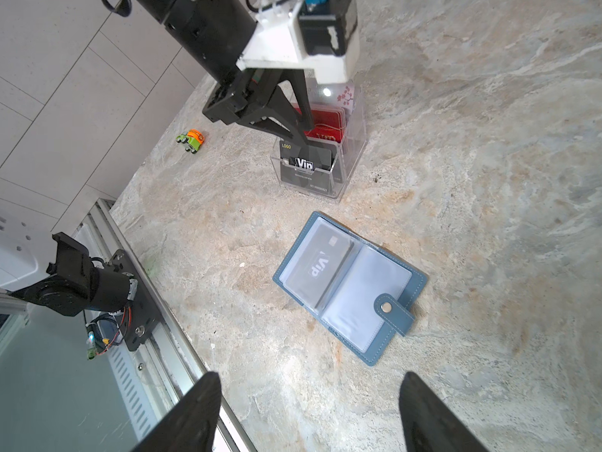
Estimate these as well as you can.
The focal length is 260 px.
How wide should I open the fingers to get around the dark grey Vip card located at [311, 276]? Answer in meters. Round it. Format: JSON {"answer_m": 0.05}
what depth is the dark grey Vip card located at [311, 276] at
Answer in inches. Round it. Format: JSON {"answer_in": 12}
